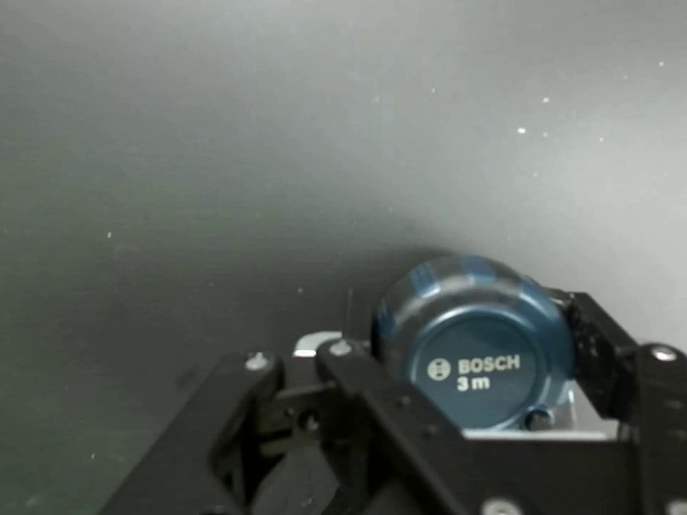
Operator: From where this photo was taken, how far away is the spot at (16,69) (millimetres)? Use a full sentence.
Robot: The spot at (16,69) sits 181mm from the camera.
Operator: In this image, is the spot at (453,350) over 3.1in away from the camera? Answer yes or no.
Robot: Yes.
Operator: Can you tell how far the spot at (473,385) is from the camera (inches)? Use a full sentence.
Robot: Relative to the camera, the spot at (473,385) sits at a depth of 5.9in.
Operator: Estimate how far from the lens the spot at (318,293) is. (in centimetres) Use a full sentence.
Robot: The estimated depth of the spot at (318,293) from the camera is 18.9cm.
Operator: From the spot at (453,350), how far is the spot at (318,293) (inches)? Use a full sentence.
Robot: The spot at (453,350) and the spot at (318,293) sit about 2.4in from each other.
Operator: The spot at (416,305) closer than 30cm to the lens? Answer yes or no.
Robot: Yes.
